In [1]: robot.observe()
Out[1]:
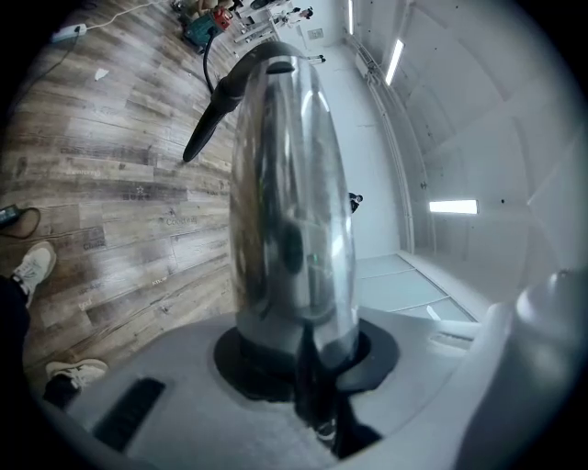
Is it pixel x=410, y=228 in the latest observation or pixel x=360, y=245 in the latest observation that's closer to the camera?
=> pixel x=410, y=228 in the latest observation
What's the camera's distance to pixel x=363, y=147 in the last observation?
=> 3.29 m
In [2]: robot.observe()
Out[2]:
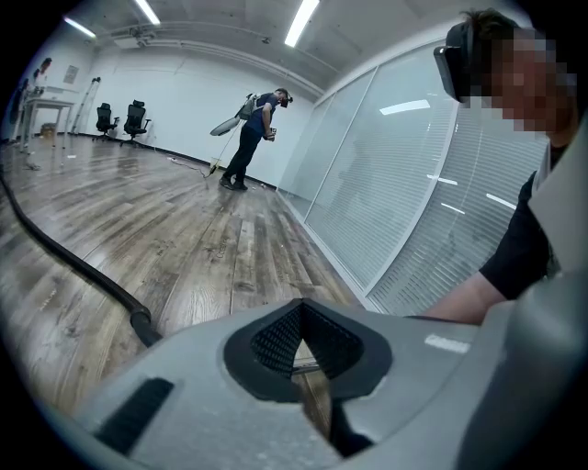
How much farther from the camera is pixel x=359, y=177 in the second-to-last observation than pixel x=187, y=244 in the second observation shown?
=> 2.92 m
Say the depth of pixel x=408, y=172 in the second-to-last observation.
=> 2.93 m
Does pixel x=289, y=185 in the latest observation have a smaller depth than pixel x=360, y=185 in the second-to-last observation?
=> yes
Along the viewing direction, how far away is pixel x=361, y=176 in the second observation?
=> 1.03 m
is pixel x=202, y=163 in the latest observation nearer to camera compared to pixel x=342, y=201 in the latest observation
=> no
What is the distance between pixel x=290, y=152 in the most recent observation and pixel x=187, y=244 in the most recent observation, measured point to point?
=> 3.43 m
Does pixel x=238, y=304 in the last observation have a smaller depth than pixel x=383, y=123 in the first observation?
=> yes
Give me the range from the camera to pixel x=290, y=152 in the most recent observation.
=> 3.24 m
